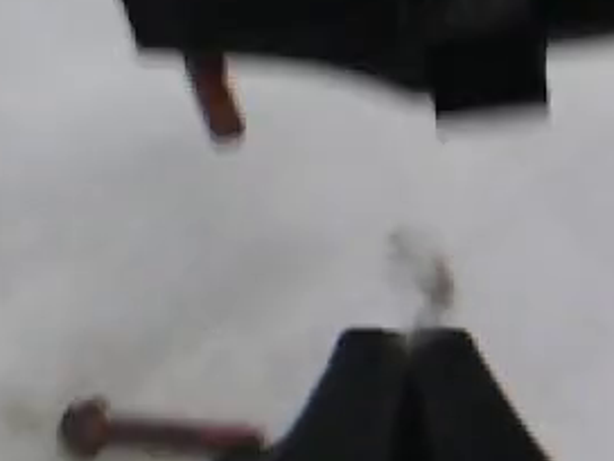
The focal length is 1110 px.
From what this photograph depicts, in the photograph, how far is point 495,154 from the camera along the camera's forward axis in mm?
611

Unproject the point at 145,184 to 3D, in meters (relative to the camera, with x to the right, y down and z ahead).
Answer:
(-0.067, -0.020, 0.474)

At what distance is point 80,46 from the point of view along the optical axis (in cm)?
50.9

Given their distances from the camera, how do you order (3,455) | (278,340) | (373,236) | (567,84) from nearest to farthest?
1. (3,455)
2. (278,340)
3. (373,236)
4. (567,84)

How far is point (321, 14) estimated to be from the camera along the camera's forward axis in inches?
9.70

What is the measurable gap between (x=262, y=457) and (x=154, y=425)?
39 mm

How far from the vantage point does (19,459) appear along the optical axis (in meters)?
0.373

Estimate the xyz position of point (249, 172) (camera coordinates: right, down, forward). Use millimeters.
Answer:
(-26, -26, 509)

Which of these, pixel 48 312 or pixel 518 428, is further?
pixel 48 312

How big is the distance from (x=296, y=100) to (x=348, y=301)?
11.9cm

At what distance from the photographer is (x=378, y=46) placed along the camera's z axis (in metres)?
0.248

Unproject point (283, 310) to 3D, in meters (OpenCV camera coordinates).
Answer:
(-0.009, 0.033, 0.467)

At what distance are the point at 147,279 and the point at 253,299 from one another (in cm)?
4.6

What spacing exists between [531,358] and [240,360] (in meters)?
0.153

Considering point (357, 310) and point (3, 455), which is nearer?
point (3, 455)

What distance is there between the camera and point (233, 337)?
1.462 feet

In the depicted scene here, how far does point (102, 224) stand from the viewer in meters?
0.450

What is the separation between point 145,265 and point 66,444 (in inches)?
3.38

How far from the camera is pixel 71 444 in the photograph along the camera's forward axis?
0.379m

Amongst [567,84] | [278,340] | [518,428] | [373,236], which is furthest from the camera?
[567,84]

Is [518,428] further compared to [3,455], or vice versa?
[3,455]

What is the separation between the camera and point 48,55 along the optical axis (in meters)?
0.496

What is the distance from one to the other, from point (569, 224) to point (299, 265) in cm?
18.9
